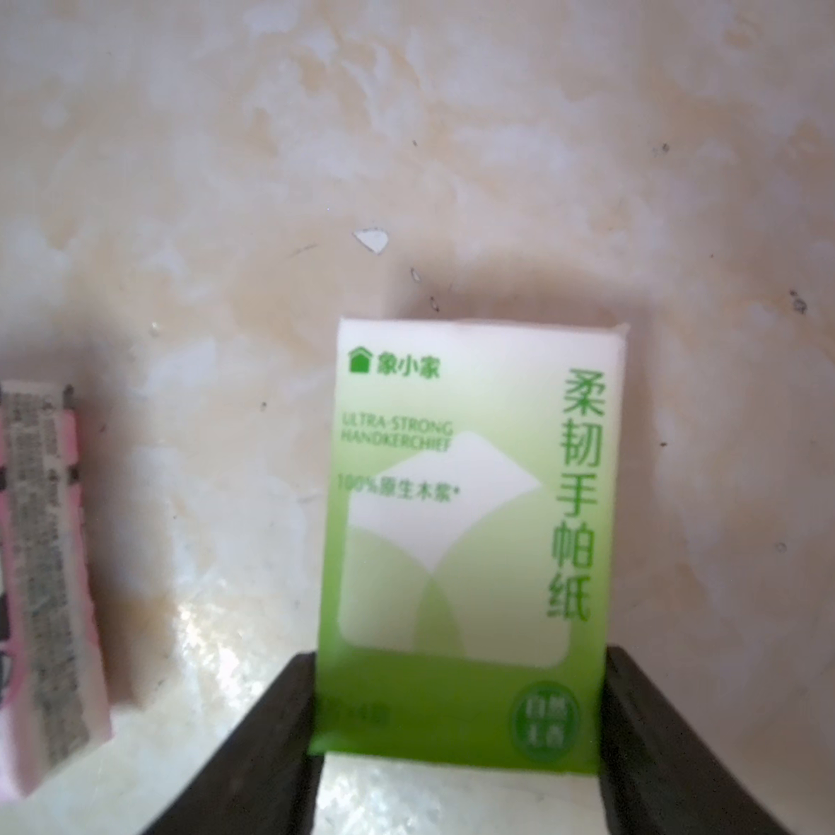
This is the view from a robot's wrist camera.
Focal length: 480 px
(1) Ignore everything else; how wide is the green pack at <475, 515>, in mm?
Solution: ~49 millimetres
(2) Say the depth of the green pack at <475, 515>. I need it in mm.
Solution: ~81 millimetres
